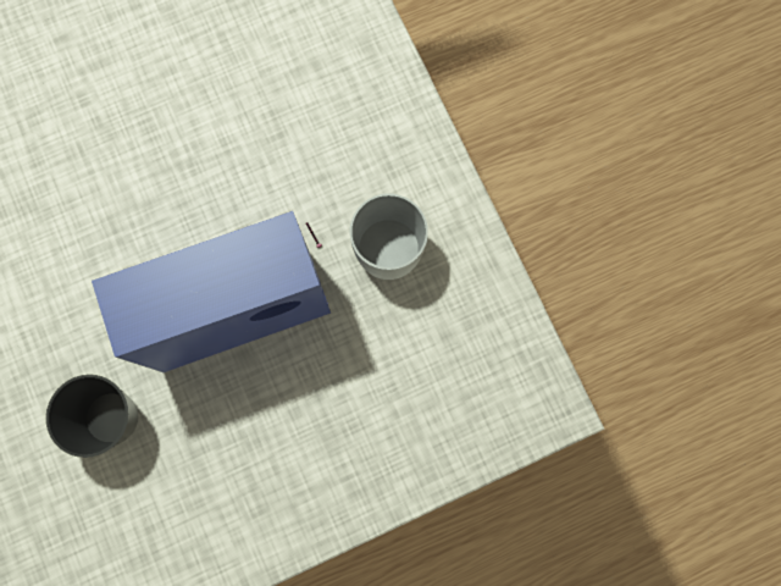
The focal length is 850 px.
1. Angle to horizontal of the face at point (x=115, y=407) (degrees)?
approx. 0°
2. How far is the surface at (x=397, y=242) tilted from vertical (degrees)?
approx. 90°
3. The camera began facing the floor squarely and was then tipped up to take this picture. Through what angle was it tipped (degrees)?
approx. 10°
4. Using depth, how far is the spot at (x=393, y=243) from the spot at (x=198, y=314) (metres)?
approx. 0.274 m
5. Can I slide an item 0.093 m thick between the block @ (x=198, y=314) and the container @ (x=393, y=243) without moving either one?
no
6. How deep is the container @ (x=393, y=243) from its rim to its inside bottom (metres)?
approx. 0.082 m
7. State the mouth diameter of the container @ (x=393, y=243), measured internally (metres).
approx. 0.079 m
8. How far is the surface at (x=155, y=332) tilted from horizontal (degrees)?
approx. 0°
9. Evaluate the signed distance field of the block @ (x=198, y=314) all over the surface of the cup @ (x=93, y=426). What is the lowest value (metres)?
approx. 0.032 m
